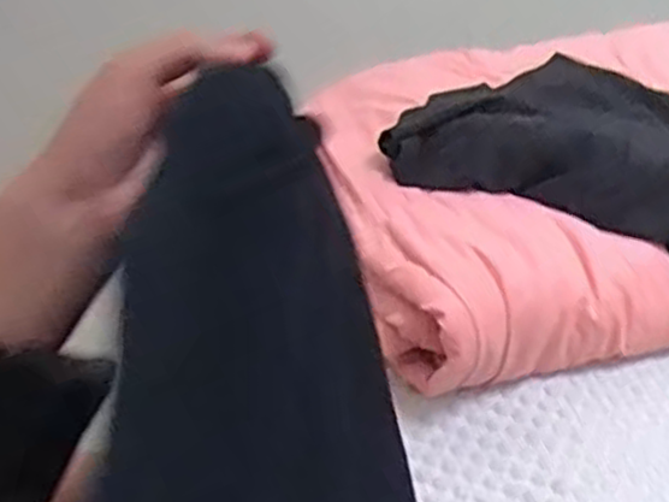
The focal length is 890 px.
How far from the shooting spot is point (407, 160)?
0.90m

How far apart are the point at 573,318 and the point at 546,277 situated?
0.141 feet

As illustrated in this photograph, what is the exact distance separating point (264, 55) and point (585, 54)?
797mm

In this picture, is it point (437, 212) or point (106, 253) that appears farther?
point (437, 212)

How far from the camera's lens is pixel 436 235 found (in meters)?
0.81

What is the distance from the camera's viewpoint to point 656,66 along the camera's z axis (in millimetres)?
1062

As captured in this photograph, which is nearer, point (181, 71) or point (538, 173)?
point (181, 71)

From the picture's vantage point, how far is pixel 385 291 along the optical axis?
2.561 feet

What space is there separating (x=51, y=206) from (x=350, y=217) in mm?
514

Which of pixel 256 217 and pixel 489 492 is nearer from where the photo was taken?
pixel 256 217

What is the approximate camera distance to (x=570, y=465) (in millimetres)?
726

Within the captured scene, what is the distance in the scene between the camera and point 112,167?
39.7 cm

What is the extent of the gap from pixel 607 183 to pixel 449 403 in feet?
0.84

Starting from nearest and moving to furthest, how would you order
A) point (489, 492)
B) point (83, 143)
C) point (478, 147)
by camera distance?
point (83, 143)
point (489, 492)
point (478, 147)

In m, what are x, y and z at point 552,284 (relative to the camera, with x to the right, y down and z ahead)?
(0.192, 0.030, 0.773)

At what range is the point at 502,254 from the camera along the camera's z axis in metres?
0.79

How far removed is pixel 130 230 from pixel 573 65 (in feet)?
2.70

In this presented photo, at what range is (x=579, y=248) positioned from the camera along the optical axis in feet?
2.63

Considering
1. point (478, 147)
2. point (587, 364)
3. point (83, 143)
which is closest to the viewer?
point (83, 143)

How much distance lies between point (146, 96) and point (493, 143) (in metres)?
0.55

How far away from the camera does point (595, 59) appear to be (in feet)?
3.57

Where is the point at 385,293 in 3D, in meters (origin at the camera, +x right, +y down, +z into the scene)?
(0.045, 0.036, 0.779)

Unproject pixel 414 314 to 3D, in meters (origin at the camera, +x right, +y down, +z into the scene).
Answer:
(0.068, 0.054, 0.758)
